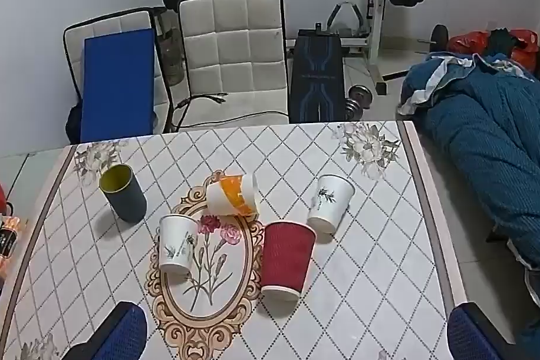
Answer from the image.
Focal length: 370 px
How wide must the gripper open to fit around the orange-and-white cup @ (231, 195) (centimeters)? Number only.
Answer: 9.4
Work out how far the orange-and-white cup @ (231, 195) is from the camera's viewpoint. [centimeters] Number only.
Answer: 63.8
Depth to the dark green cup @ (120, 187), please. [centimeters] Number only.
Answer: 64.9
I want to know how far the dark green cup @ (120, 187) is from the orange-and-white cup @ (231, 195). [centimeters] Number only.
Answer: 22.8
